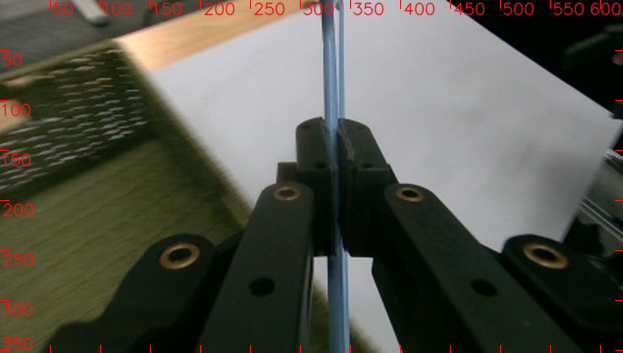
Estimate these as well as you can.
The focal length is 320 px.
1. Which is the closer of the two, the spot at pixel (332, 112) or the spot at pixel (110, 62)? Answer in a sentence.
The nearer one is the spot at pixel (332, 112).
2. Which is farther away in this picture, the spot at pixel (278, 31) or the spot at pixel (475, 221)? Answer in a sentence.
The spot at pixel (278, 31), it's more distant.
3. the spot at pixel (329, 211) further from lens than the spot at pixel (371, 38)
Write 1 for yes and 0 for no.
0
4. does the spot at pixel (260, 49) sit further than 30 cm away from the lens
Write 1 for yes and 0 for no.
1
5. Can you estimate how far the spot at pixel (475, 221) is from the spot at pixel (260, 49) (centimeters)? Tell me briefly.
About 36.9 cm.
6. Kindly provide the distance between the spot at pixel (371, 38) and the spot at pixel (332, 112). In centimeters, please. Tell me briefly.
Roughly 46.3 cm in a straight line.
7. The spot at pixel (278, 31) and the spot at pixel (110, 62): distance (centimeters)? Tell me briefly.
Approximately 26.9 cm.
